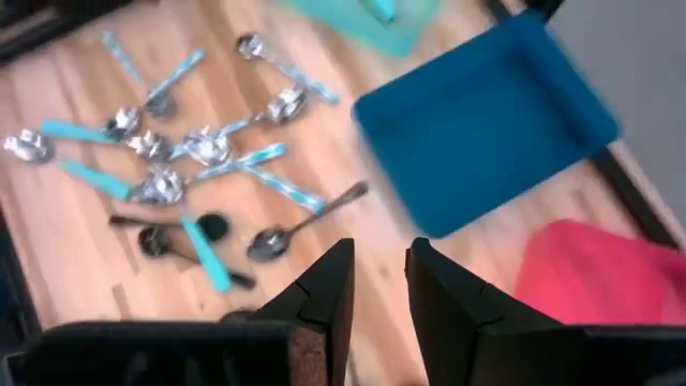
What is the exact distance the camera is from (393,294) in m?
0.422

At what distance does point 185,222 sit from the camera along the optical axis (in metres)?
0.449

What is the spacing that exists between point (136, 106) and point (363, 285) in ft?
1.309

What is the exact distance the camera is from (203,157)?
0.465 metres

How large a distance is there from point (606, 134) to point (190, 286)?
1.756ft

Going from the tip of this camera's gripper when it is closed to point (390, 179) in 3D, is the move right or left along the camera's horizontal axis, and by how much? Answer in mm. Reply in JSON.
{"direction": "right", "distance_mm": 43}

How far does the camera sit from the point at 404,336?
0.413 meters

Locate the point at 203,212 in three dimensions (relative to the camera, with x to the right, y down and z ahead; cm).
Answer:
(-18.9, 2.5, 45.3)

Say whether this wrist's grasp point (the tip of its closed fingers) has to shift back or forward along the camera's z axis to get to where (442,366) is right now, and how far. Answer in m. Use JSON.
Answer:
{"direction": "back", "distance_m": 0.032}

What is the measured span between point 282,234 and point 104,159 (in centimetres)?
27.5

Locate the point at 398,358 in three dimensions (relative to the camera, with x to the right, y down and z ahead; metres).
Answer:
(0.060, 0.194, 0.409)

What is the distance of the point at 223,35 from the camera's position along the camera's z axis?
19.54 inches

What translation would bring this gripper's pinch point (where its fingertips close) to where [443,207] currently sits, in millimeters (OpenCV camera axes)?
(109, -2, 326)

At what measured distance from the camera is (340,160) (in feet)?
1.492

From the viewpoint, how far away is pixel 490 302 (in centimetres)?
6.6

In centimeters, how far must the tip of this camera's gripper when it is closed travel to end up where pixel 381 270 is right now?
32.9

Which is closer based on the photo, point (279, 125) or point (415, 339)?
point (415, 339)

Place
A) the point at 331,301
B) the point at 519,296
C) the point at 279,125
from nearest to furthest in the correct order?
1. the point at 331,301
2. the point at 519,296
3. the point at 279,125

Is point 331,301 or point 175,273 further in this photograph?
point 175,273

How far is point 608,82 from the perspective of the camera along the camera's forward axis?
1.512 feet

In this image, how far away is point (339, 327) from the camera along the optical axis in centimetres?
7.4

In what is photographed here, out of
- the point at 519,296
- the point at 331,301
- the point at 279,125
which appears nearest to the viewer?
the point at 331,301

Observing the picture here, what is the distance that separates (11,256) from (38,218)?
5.6cm

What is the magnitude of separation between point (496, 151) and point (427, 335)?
0.405m

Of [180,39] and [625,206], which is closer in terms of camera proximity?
[625,206]

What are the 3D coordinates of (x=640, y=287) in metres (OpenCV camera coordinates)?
(0.342, 0.110, 0.403)

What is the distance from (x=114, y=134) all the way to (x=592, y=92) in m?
0.615
